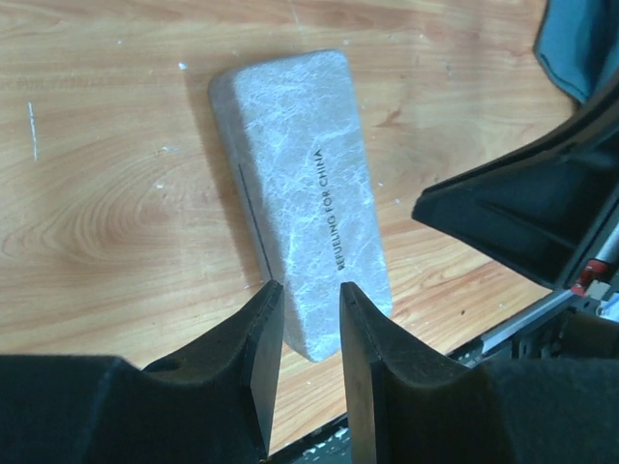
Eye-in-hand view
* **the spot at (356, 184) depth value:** 228 mm
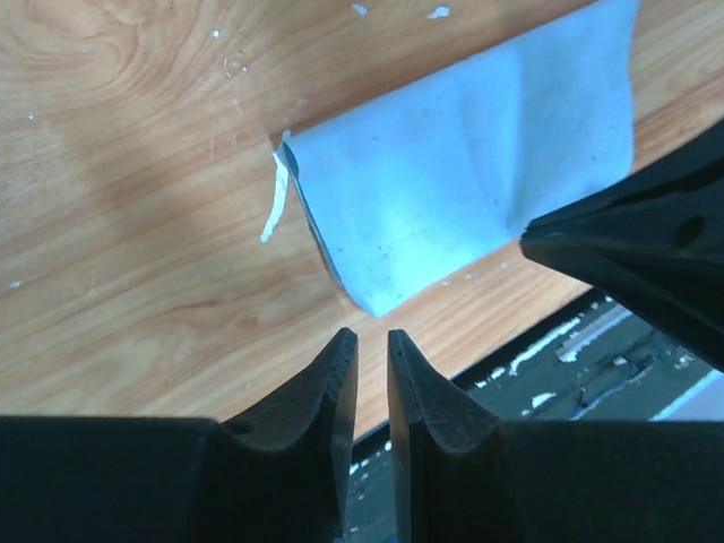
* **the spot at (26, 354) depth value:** 134 mm
